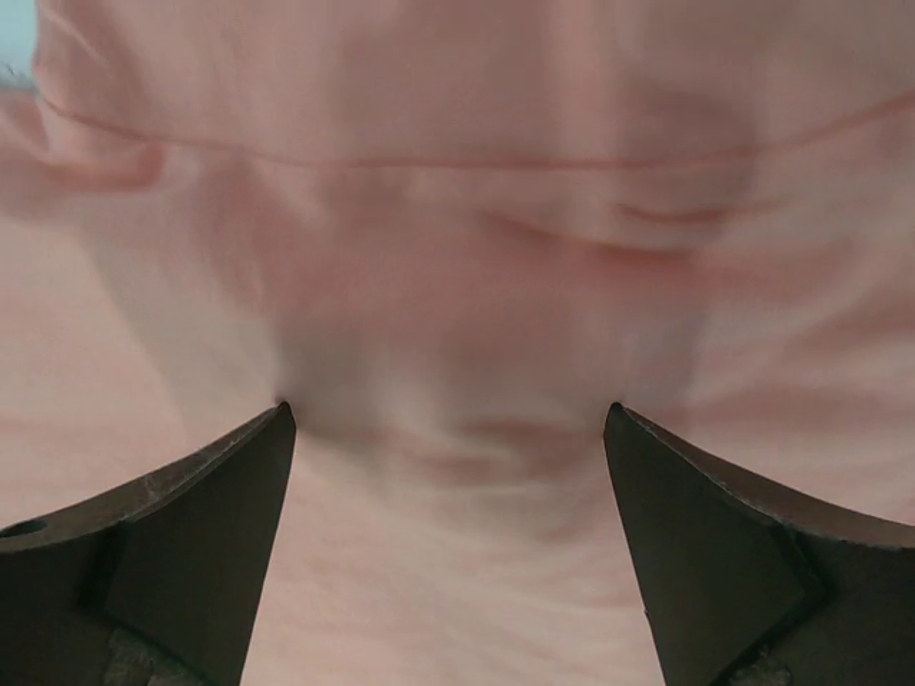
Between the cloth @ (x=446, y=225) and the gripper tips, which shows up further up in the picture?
the cloth @ (x=446, y=225)
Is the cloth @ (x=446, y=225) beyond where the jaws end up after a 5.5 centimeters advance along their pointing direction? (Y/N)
N
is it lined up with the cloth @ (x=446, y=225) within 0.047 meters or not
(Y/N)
Y
